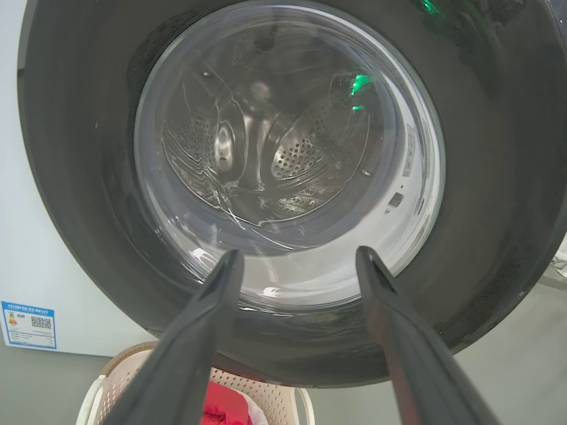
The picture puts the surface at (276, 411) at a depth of 18.8 inches.
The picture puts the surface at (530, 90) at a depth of 7.2 inches.
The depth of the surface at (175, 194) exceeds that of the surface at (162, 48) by 3.8 inches.
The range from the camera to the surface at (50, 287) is 15.8 inches.
